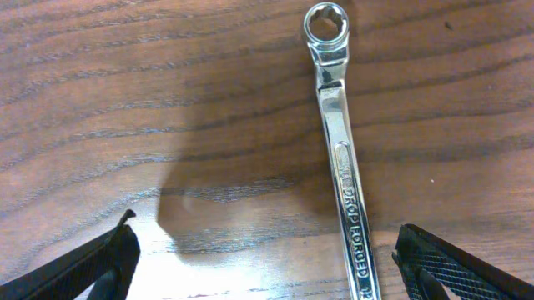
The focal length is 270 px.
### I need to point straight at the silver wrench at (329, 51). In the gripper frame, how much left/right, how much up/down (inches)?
The gripper should go 0.9 in right and 2.5 in up.

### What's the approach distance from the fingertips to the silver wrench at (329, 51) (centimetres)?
Close to 3.1 cm.

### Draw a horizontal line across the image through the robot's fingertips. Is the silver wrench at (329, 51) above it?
Yes.

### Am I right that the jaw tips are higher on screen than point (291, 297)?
Yes.

